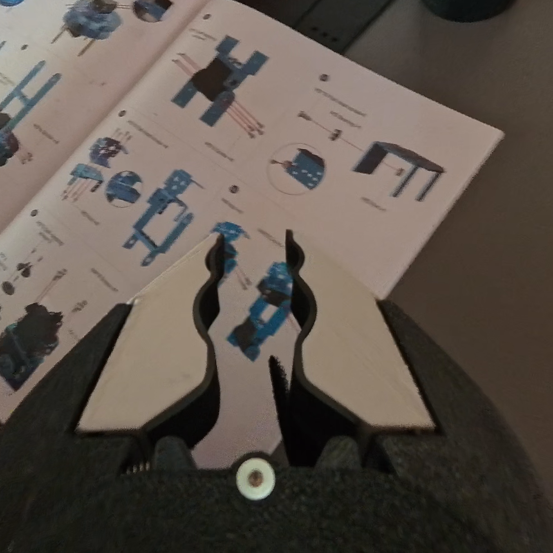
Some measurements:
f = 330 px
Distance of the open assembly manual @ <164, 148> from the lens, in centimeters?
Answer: 19.8 cm.
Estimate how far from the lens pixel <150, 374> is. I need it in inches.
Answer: 2.8 in.
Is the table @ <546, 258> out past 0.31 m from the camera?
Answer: No.
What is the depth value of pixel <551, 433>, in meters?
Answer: 0.145 m.
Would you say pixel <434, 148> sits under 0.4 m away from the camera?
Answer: Yes.
